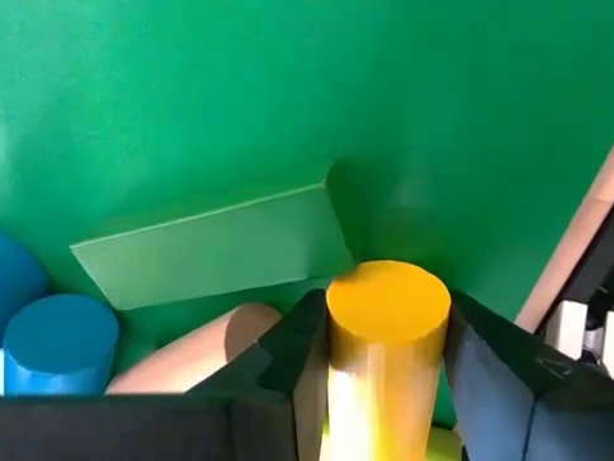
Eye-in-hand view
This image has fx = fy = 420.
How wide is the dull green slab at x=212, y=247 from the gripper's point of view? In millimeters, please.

For the dull green slab at x=212, y=247, the width is 24 millimeters.

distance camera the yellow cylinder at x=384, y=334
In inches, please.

Measured from the camera, the yellow cylinder at x=384, y=334 is 3.4 inches away.

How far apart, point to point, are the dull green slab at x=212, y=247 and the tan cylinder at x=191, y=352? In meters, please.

The actual distance between the dull green slab at x=212, y=247 and the tan cylinder at x=191, y=352 is close to 0.033 meters.

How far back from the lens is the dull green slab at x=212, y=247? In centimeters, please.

The dull green slab at x=212, y=247 sits 9.7 centimeters from the camera.

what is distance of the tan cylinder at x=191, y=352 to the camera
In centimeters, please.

Seen from the camera, the tan cylinder at x=191, y=352 lies at a depth of 10.9 centimeters.

